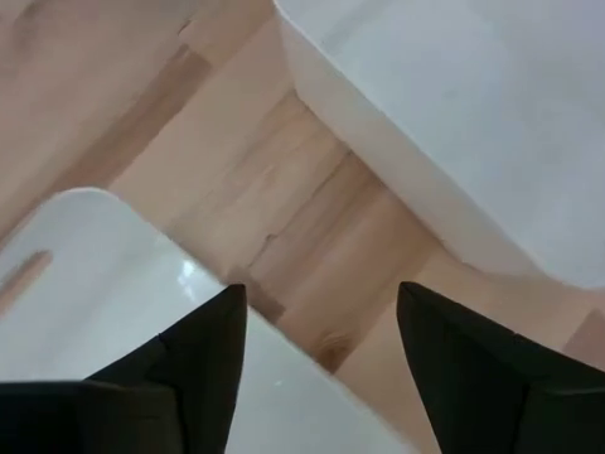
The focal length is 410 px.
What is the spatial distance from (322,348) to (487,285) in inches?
4.00

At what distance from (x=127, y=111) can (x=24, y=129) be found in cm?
6.7

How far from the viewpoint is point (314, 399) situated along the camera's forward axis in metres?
0.226

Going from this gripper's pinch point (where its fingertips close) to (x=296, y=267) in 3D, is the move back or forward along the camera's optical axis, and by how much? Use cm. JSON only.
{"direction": "forward", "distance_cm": 12.9}

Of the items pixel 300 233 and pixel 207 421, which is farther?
pixel 300 233

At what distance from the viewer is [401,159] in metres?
0.192

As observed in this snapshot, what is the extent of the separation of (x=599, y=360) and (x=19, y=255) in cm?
34.1

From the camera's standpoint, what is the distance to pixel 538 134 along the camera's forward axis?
0.254 metres

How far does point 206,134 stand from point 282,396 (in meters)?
0.162

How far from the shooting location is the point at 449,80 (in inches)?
10.19

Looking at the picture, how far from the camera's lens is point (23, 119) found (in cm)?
25.1

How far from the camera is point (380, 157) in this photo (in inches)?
8.51

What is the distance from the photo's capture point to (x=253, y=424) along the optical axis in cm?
22.3

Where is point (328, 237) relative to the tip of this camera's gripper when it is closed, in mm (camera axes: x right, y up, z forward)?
(10, 14, 132)

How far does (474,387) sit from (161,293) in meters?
0.198

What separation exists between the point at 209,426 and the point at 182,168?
0.649ft

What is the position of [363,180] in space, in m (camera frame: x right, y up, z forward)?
(0.036, 0.028, 0.248)

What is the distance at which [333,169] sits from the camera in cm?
24.9

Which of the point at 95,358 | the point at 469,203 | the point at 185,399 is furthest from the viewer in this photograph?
the point at 95,358

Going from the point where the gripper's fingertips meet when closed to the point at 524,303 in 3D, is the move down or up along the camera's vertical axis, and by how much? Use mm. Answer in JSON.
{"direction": "down", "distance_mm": 23}

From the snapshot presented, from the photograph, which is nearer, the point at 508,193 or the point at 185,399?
the point at 185,399

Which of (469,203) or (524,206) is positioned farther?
(524,206)

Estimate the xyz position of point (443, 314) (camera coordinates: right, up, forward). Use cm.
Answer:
(2.8, -1.8, 8.4)

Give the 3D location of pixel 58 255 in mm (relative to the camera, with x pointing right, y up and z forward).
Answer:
(-147, -17, 237)

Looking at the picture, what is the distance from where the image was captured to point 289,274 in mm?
238

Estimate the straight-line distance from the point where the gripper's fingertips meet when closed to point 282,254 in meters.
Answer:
0.131

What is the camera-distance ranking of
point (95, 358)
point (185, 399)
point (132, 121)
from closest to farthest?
point (185, 399)
point (95, 358)
point (132, 121)
